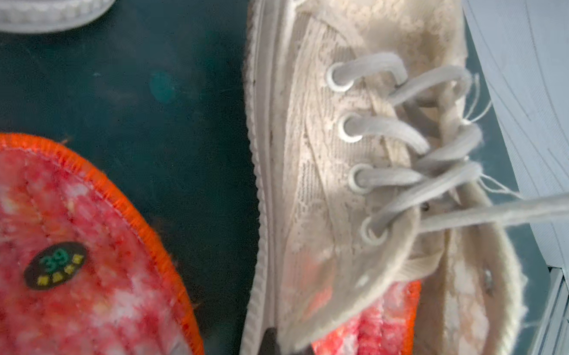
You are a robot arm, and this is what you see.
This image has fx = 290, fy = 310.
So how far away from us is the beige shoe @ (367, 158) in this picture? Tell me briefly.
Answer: Approximately 11.2 centimetres.
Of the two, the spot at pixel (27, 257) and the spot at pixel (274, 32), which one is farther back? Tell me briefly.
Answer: I think the spot at pixel (274, 32).
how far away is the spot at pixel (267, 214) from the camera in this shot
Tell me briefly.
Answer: Roughly 11.9 centimetres from the viewpoint.
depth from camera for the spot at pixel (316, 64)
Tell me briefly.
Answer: I'd estimate 11.7 centimetres.
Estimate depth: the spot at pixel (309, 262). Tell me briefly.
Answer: Depth: 10.6 centimetres.
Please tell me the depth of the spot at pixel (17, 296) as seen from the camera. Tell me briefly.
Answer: I'd say 9.0 centimetres.
